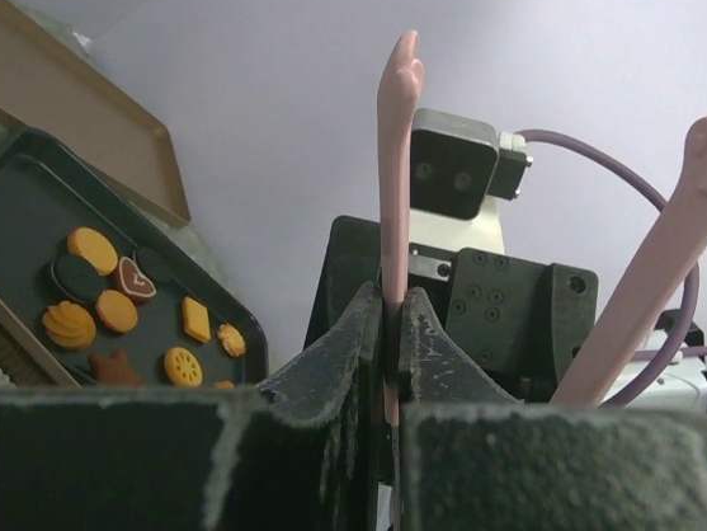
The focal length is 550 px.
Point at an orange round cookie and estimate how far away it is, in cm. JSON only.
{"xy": [117, 311], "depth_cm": 47.9}
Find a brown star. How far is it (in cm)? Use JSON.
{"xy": [113, 371], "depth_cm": 42.6}
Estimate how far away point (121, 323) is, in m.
0.476
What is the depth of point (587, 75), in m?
0.745
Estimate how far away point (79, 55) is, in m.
0.726
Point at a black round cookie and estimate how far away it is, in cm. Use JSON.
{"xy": [79, 282], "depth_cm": 45.1}
